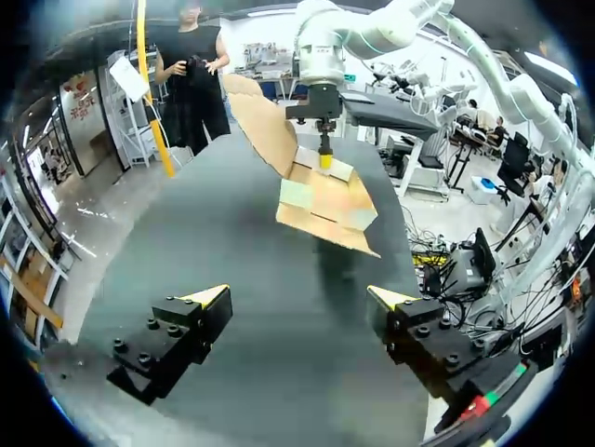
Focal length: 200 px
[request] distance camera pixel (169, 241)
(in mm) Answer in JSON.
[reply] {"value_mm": 366}
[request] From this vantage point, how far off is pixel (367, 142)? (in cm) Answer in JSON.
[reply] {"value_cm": 72.0}
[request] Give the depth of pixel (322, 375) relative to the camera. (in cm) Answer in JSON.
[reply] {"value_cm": 20.4}
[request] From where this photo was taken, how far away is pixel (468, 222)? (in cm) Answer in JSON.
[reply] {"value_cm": 147.3}
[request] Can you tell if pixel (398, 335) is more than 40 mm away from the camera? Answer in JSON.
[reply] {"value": true}
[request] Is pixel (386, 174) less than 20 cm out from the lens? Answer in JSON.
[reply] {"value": false}
